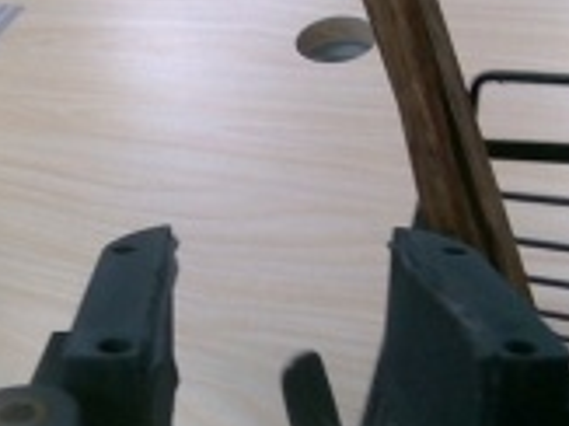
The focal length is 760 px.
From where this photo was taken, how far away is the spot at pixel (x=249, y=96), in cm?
About 44.4cm.

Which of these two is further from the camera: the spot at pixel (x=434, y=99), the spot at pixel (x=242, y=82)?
I think the spot at pixel (x=242, y=82).

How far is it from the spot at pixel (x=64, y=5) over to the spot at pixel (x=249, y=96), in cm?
Around 19.7cm, point to point.

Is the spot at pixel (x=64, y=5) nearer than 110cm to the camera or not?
Yes.

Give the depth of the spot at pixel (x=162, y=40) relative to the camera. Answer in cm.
49.9cm or so.

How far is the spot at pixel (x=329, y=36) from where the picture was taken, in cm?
Roughly 47.9cm from the viewpoint.

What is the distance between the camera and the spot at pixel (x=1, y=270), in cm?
About 37.3cm.

